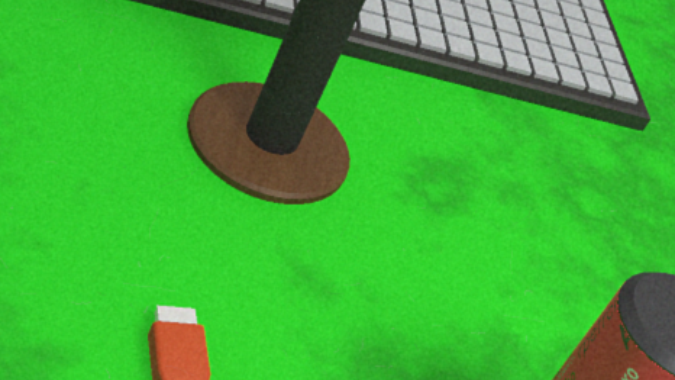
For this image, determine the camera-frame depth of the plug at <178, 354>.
52.2 centimeters.
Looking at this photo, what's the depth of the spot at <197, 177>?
61.9 centimeters.
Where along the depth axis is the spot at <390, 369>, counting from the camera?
57.4 centimeters.
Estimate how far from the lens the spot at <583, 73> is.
79.5 centimeters.
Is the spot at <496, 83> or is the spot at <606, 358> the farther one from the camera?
The spot at <496, 83>.
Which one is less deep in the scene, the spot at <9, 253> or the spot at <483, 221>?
The spot at <9, 253>.
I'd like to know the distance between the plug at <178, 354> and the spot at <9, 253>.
8.6 centimeters.
